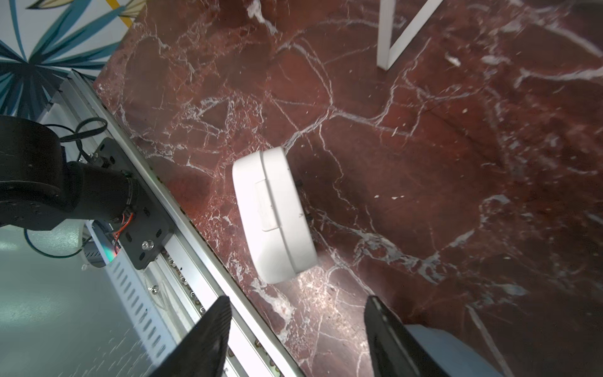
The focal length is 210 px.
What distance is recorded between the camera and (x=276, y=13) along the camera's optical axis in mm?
274

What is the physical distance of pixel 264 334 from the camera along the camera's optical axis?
0.213m

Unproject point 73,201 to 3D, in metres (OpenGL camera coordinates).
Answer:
(-0.239, -0.016, -0.226)

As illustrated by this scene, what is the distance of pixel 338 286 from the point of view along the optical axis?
199 mm

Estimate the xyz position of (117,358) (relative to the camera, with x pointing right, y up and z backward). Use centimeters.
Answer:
(-21.9, -19.9, -26.0)

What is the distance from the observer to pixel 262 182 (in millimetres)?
138

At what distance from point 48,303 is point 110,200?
0.218 metres

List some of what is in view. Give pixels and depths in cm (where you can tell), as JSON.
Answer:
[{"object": "white clock", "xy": [274, 215], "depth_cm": 13.1}, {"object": "light blue clock", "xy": [450, 349]}]

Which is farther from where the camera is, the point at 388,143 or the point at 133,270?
the point at 133,270

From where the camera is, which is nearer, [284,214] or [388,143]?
[284,214]

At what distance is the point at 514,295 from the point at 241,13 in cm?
40.6

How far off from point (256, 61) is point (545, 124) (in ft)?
0.951

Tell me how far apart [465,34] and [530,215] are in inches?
6.26

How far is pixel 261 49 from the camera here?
27.2cm

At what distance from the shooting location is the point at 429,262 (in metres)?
0.179

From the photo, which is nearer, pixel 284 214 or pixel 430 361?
pixel 430 361

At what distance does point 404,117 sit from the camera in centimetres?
20.4

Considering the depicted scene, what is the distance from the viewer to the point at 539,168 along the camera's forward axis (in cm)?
16.5
